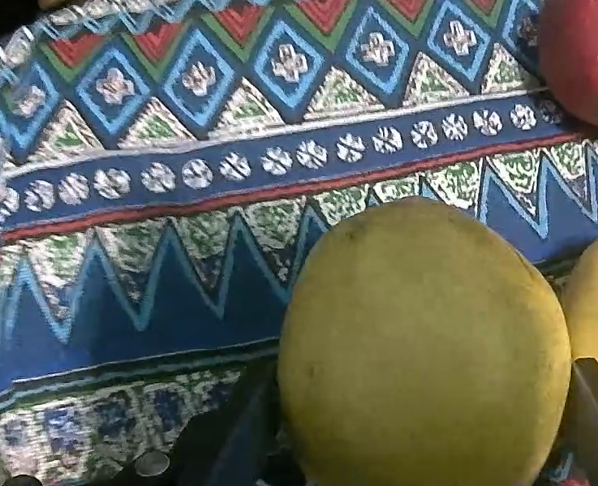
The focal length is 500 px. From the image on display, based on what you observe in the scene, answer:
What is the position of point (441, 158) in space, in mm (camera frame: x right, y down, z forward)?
(52, -31, 177)

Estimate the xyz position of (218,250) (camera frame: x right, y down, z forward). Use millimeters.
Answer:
(-26, 2, 161)

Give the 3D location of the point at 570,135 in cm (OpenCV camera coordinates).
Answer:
(11.0, -4.5, 18.0)

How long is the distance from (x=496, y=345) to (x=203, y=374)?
0.090 meters

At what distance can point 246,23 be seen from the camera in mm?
189

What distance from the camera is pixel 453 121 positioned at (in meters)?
0.182

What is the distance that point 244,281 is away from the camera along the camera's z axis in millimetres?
158

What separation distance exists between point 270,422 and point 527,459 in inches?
2.09

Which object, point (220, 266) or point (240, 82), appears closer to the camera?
point (220, 266)

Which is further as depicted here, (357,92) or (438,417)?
(357,92)

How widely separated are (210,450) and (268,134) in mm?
123

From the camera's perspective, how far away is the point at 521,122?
181mm

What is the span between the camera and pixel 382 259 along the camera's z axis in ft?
0.306

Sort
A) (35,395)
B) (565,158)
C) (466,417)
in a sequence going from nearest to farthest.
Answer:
(466,417) → (35,395) → (565,158)

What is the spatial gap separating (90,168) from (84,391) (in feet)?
0.244

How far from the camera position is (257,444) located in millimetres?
93

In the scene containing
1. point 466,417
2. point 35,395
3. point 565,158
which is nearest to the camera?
point 466,417

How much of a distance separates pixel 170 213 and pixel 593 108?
0.155 meters

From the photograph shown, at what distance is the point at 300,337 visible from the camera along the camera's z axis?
0.096m

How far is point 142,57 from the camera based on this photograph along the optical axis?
7.22 inches

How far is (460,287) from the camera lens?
87 millimetres

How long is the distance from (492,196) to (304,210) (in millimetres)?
69

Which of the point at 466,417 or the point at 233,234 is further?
the point at 233,234
